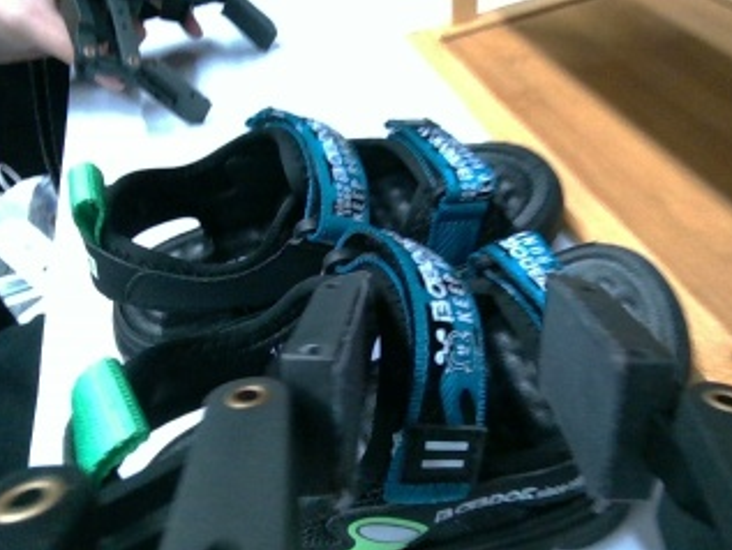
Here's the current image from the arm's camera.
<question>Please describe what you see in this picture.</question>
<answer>Two black sandals with blue lettered straps and bright green heel tabs sit side by side on a white surface, with your dark gripper jaws in front, a hand and another dark device at the top left, and a wooden surface to the right.</answer>
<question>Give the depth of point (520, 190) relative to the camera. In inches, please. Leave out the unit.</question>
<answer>8</answer>
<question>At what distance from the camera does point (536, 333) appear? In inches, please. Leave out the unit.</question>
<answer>5</answer>
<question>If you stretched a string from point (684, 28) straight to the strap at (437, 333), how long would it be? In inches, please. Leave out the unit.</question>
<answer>13</answer>
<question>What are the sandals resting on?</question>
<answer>The sandals are resting on a white surface.</answer>
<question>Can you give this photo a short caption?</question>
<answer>A pair of black sandals with blue straps and green heel tabs, seen between a gripper's dark jaws.</answer>
